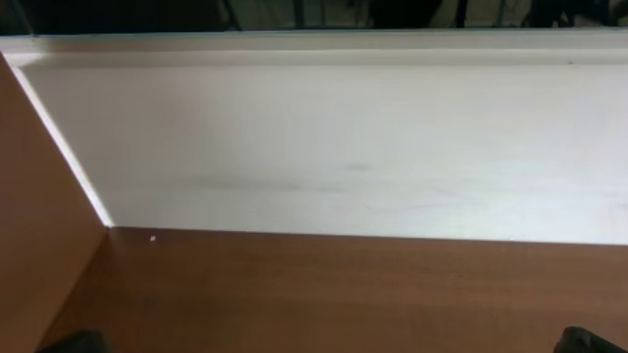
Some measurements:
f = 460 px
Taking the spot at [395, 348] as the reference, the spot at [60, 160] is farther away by 5 inches.
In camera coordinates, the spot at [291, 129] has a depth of 29 inches.
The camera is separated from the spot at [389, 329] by 28 inches.
